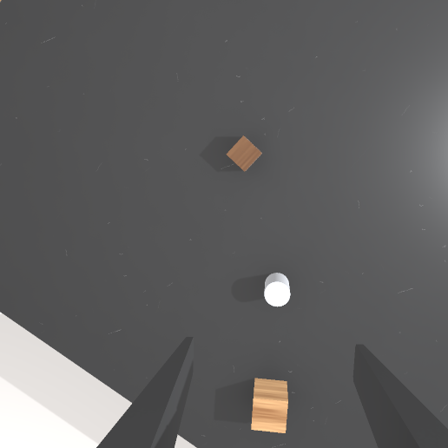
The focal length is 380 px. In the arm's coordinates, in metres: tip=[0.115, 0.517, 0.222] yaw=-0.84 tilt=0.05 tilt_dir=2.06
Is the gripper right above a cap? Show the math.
Cap: pixel (277, 289)
Spot straight below the gripper: (272, 246)
Offset right in the image ≈ 0.005 m
Offset up in the image ≈ -0.030 m
Image right, in the arm's axes = (cos(yaw), sin(yaw)) = (cos(-0.84), sin(-0.84)) = (0.667, -0.745)
Image up, in the arm's axes = (-sin(yaw), cos(yaw)) = (0.745, 0.667)
Move = offset right · image right + offset up · image up = 0.005 · (0.667, -0.745) + (-0.030) · (0.745, 0.667) = (-0.019, -0.024) m
Target = tip + move = (0.115, 0.517) + (-0.019, -0.024) = (0.096, 0.493) m
Length of the move = √((-0.019)² + (-0.024)²) = 0.031 m
Lined up (within 0.02 m)? 0.031 ≥ 0.02, so no
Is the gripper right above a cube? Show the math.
Cube: pixel (244, 154)
Spot straight below the gripper: (272, 246)
Offset right in the image ≈ -0.026 m
Offset up in the image ≈ 0.081 m
Image right, in the arm's axes = (cos(yaw), sin(yaw)) = (cos(-0.84), sin(-0.84)) = (0.667, -0.745)
Image up, in the arm's axes = (-sin(yaw), cos(yaw)) = (0.745, 0.667)
Move = offset right · image right + offset up · image up = -0.026 · (0.667, -0.745) + 0.081 · (0.745, 0.667) = (0.043, 0.073) m
Target = tip + move = (0.115, 0.517) + (0.043, 0.073) = (0.158, 0.590) m
Length of the move = √(0.043² + 0.073²) = 0.085 m
Lined up (within 0.02 m)? 0.085 ≥ 0.02, so no
